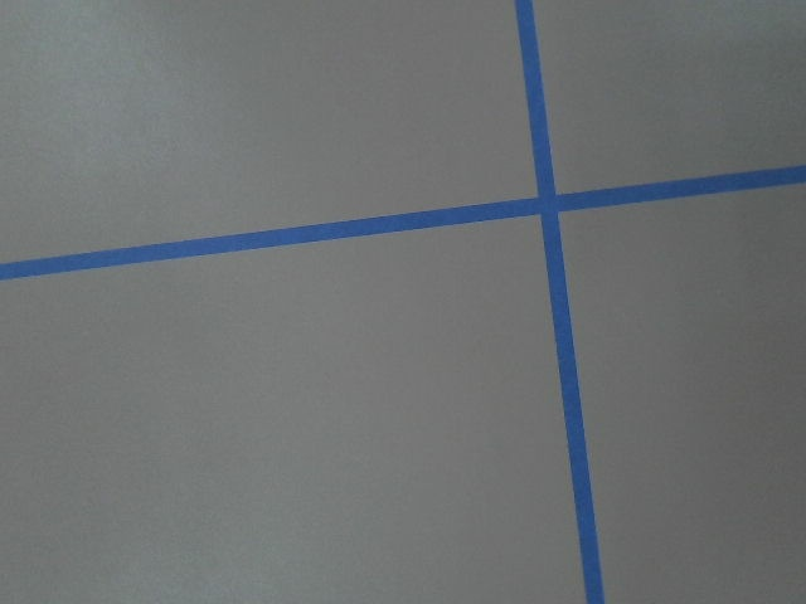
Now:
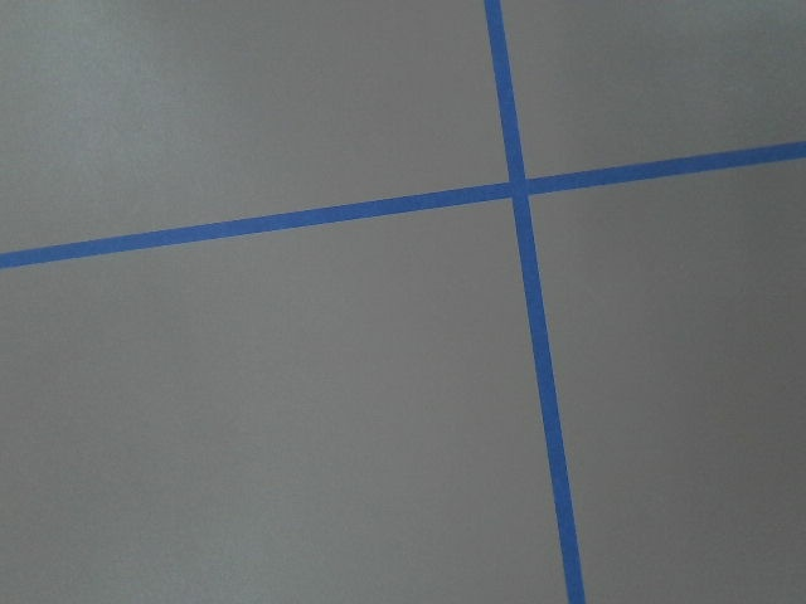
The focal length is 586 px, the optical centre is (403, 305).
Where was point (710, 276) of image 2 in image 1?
[748, 301]
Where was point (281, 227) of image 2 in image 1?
[295, 241]
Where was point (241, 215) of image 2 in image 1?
[252, 228]
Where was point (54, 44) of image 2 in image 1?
[51, 39]
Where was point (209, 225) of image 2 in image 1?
[218, 238]
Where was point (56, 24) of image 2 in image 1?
[52, 17]
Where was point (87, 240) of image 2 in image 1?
[88, 252]
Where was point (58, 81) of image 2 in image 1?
[55, 79]
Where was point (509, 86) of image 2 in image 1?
[540, 94]
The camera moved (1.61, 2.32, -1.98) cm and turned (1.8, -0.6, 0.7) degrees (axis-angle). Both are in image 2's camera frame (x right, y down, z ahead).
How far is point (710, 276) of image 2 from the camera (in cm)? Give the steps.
Match in image 1: (748, 301)
Lens distortion: small
With the camera's turn undone = (748, 301) rotated by (-1.8, 0.6, -0.7) degrees = (756, 315)
Parallax in x = 756 - 710 = 46 px
Pixels from centre = 756 - 403 = 353 px
Depth = (focal length * move right - pixels from centre * move ahead) / parallax = (586 * 1.61 - 353 * (-1.98)) / 46 = (943.46 - (-698.94)) / 46 = 1642.4 / 46 = 35.7 cm
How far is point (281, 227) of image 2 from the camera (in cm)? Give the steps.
Match in image 1: (295, 241)
Lens distortion: small
With the camera's turn undone = (295, 241) rotated by (-1.8, 0.6, -0.7) degrees = (301, 261)
Parallax in y = 261 - 227 = 34 px
Pixels from centre = 261 - 305 = -44 px
Depth = (focal length * move down - pixels from centre * move ahead) / parallax = (586 * 2.32 - (-44) * (-1.98)) / 34 = (1359.52 - 87.12) / 34 = 1272.4 / 34 = 37.4 cm
